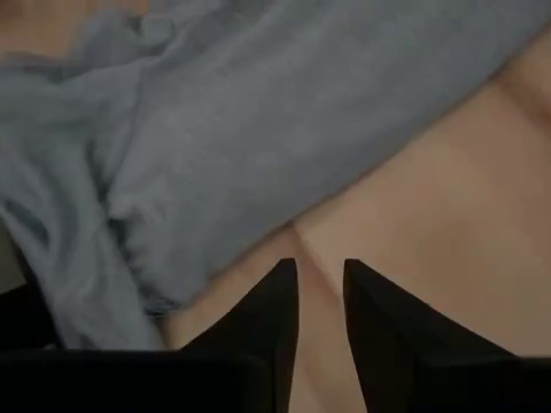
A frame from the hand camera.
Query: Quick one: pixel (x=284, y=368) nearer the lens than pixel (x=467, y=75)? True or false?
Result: True.
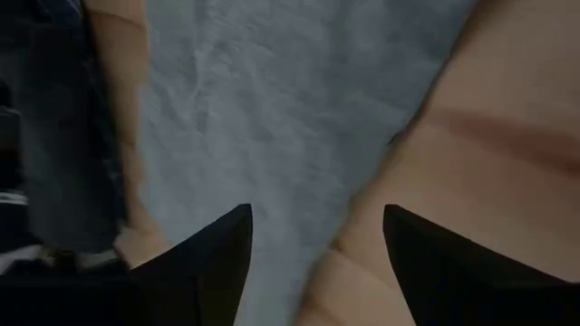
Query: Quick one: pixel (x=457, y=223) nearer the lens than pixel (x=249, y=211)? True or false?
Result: False.
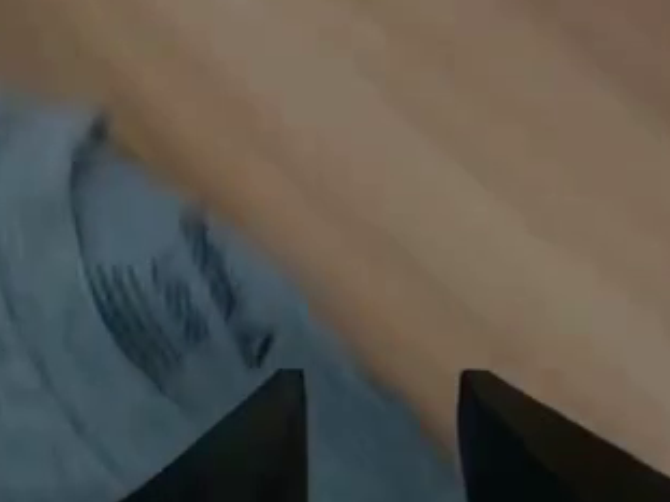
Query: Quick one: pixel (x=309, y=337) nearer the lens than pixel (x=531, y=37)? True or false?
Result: True.
